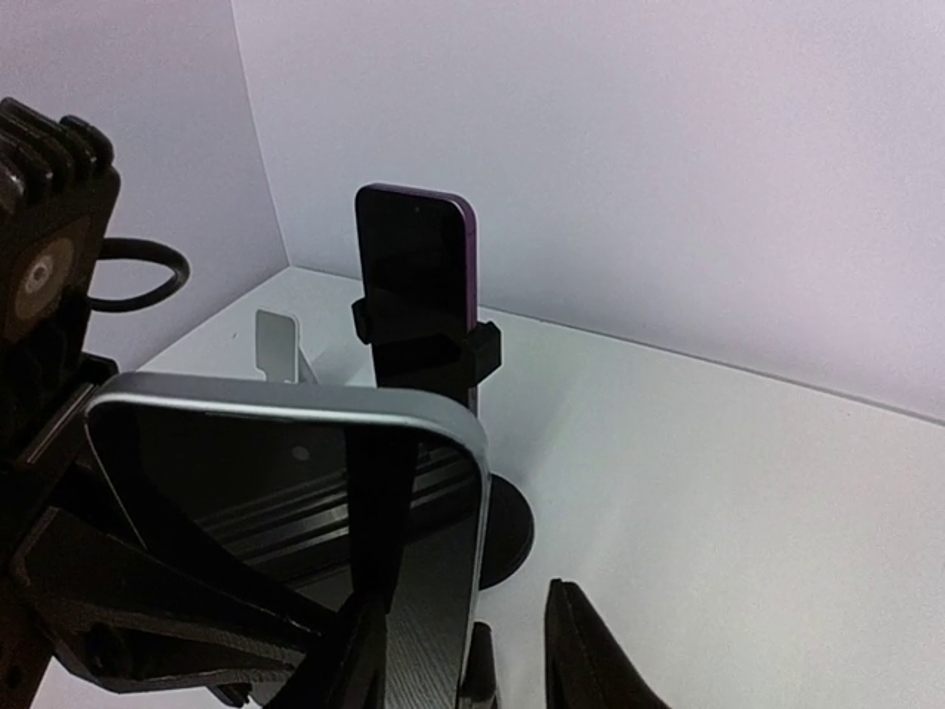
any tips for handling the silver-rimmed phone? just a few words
grip gently, avoid scratching the screen

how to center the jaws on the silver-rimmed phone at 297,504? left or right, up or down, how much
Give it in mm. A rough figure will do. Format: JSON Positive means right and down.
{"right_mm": -28, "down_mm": -28}

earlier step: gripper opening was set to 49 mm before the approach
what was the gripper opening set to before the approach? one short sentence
the gripper opening was set to 49 mm.

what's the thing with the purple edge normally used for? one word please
communication

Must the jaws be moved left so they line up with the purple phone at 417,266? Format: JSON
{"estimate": true}

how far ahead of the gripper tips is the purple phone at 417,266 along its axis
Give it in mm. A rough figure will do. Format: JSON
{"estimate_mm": 173}

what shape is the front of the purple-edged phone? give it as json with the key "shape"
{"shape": "rounded rectangle"}

